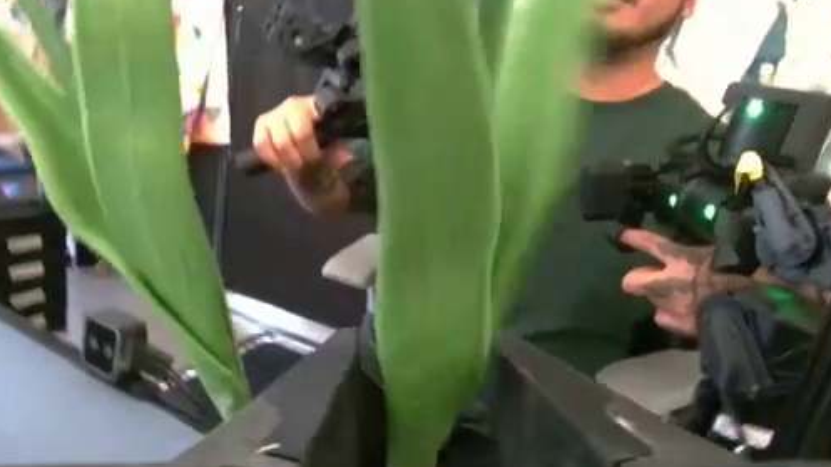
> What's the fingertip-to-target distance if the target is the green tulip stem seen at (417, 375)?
approx 2.0 centimetres
